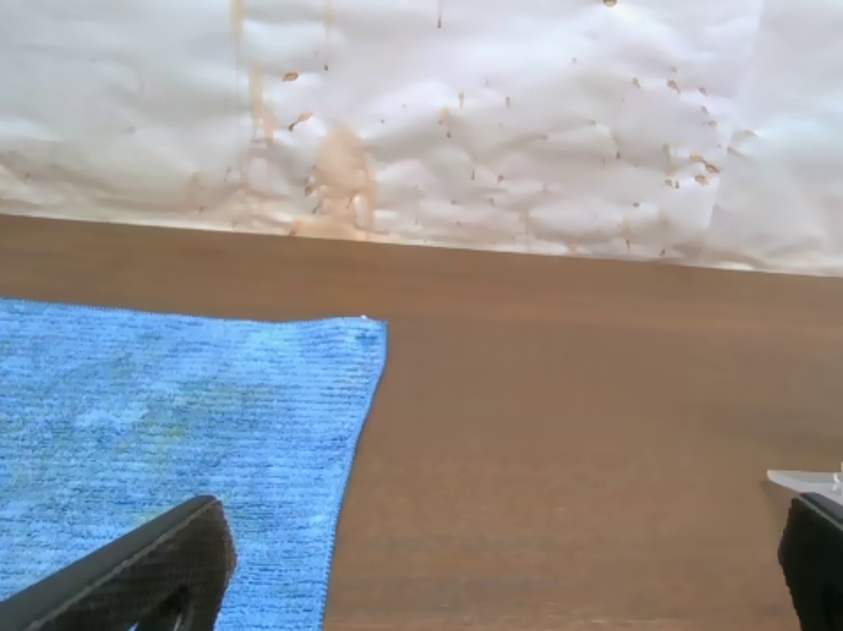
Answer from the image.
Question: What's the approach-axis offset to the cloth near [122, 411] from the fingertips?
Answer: Only counting the approach direction, the cloth near [122, 411] is forward of the fingertip plane by 20.1 cm.

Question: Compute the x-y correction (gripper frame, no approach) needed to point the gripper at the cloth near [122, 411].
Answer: In the gripper frame, pointing the fingers straight at the cloth near [122, 411] calls for a shift of 24.1 cm to the left and 13.2 cm down.

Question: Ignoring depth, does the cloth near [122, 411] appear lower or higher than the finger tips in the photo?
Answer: The cloth near [122, 411] is higher in the photo.

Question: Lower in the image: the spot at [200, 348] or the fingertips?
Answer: The fingertips are lower in the image.

